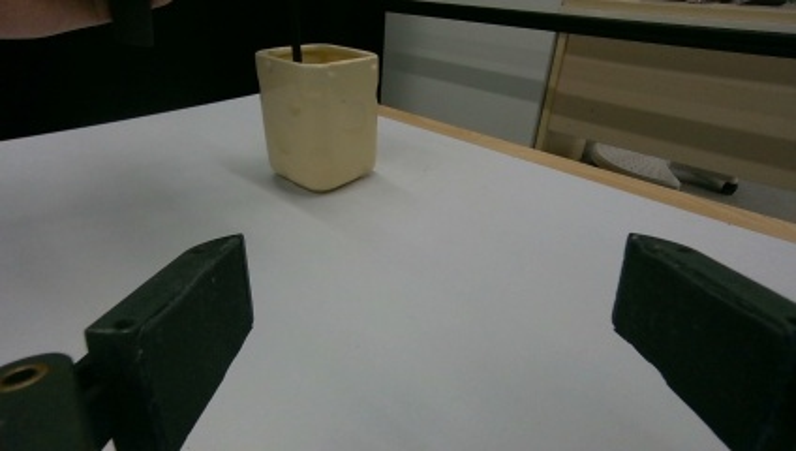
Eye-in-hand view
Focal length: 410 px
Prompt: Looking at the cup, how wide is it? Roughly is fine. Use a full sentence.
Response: The true width of the cup is 10 cm.

